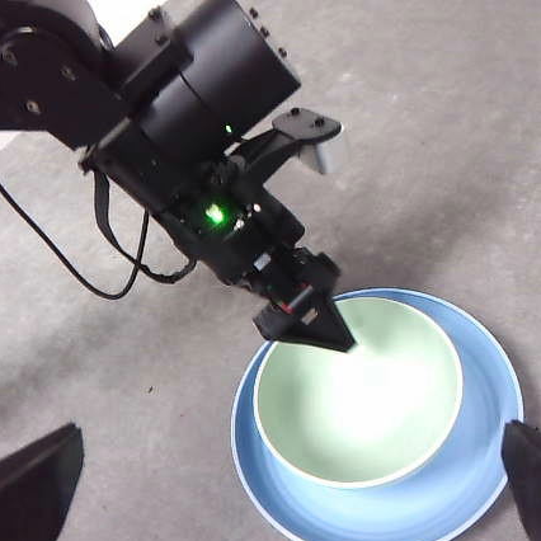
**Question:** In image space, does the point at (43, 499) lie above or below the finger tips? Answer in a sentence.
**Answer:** In the 2D image, the point at (43, 499) is below the finger tips.

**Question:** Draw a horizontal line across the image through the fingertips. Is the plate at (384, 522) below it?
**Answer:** Yes.

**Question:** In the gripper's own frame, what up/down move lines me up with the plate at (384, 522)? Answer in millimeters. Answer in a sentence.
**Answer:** The up/down offset of the plate at (384, 522) from the tool axis, in the gripper's own frame, is 192 millimeters down.

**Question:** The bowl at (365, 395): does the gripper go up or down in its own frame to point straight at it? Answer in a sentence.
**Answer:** In gripper coordinates, the vertical direction toward the bowl at (365, 395) is down.

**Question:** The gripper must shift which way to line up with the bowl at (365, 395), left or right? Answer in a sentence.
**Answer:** In this image, the bowl at (365, 395) sits on the gripper's right.

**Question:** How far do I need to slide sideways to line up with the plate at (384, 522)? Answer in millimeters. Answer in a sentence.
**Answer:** Relative to the jaws, the side-to-side position of the plate at (384, 522) is 58 millimeters to the right.

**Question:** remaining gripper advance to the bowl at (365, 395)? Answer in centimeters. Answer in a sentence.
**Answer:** The approach depth from the fingertips to the bowl at (365, 395) is about 26.4 centimeters.

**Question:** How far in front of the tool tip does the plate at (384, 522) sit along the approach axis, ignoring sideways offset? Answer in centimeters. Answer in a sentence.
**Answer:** The approach-axis offset between the TCP and the plate at (384, 522) is 18.7 centimeters.

